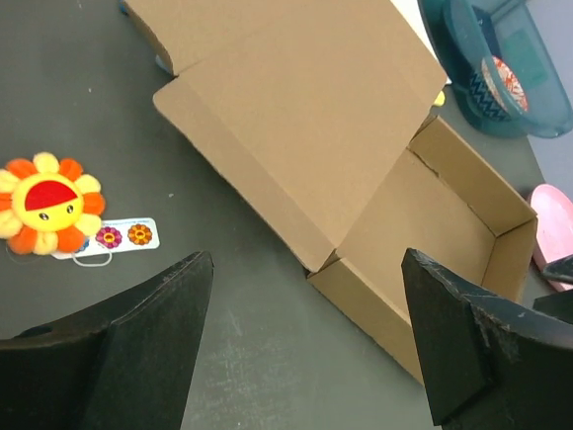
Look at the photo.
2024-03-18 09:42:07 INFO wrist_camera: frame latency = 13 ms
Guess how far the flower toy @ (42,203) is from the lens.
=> 0.252 m
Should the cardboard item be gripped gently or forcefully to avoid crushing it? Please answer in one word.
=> Gently
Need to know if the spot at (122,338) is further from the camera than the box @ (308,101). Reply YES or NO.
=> NO
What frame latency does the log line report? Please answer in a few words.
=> 13 ms
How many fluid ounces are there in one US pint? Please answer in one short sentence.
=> There are 16 US fluid ounces in one US pint.
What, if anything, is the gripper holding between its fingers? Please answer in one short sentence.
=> The gripper is not holding anything between its fingers.
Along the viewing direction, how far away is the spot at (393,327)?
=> 0.333 m
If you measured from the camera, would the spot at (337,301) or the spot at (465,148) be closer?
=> the spot at (337,301)
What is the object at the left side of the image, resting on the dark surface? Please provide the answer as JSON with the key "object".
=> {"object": "flower-shaped toy"}
